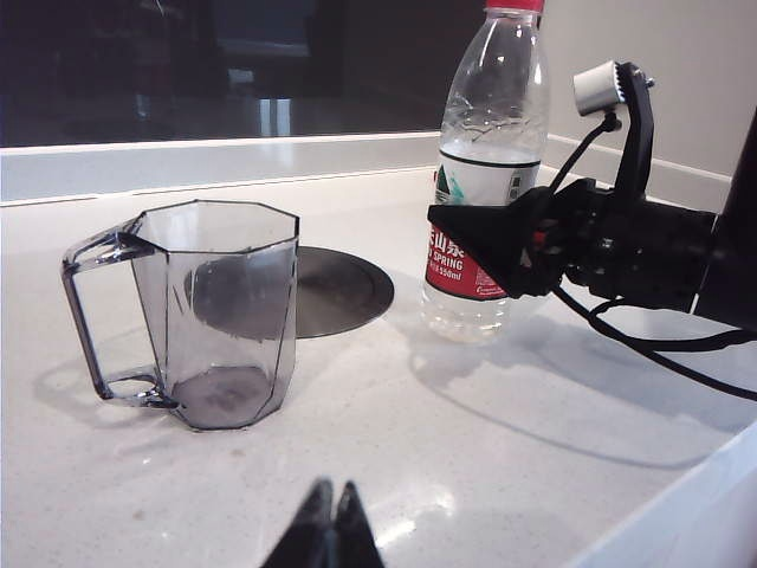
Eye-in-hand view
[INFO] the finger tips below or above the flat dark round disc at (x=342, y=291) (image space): below
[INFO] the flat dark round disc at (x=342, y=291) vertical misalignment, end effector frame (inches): down: 5
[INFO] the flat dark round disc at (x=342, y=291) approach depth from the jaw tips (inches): 13
